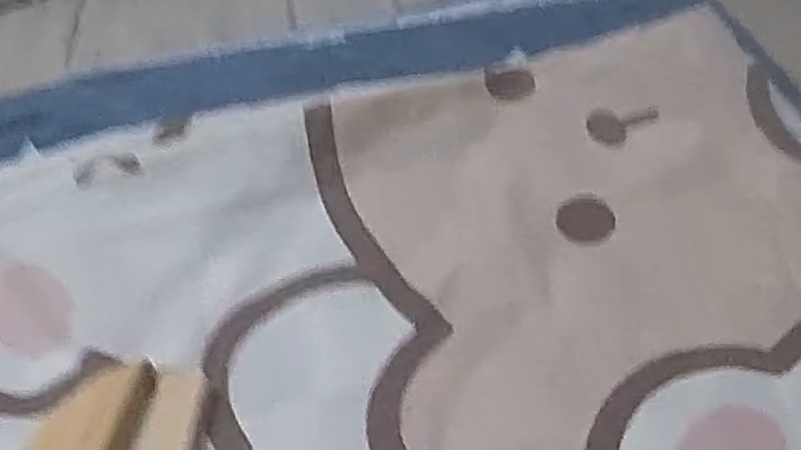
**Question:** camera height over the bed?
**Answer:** 23.2 centimeters

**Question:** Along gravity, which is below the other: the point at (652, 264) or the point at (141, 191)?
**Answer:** The point at (652, 264)

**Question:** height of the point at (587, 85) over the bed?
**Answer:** 1.8 centimeters

